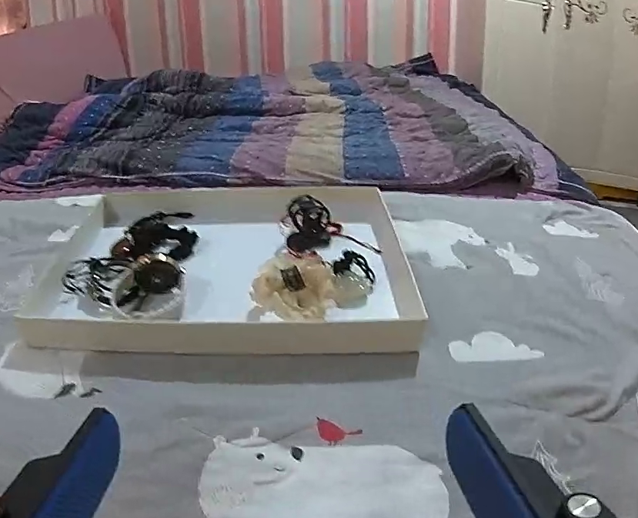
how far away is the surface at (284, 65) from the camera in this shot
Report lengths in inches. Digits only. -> 113.4
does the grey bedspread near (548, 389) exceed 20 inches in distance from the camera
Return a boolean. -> false
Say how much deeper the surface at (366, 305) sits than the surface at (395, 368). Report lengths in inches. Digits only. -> 2.5
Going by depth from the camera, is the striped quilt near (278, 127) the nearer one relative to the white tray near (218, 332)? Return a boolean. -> false
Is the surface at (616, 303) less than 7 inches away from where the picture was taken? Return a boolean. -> false
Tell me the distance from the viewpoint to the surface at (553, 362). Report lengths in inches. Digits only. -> 13.7
